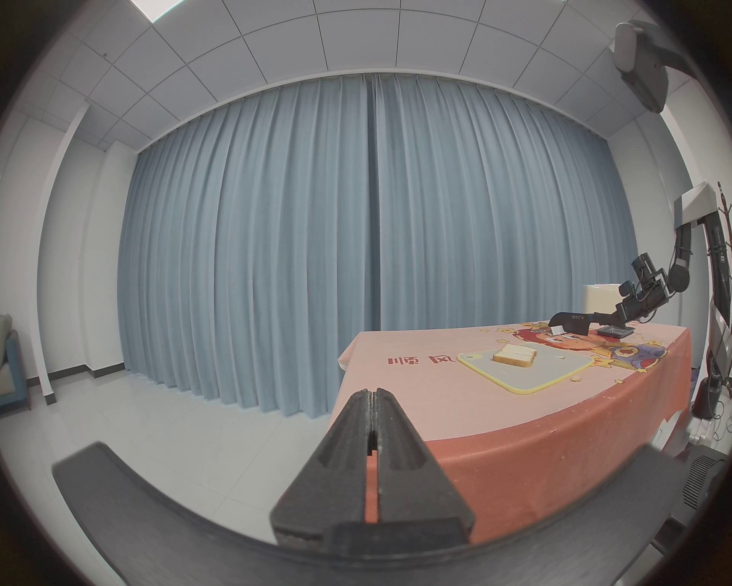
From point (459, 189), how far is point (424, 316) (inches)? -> Roughly 36.1 inches.
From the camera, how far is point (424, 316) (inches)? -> It's about 48.4 inches away.
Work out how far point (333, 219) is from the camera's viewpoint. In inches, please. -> Somewhere near 47.1 inches.
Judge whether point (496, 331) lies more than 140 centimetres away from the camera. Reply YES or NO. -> NO
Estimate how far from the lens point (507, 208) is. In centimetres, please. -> About 116.6 centimetres.
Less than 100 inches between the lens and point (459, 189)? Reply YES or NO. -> YES
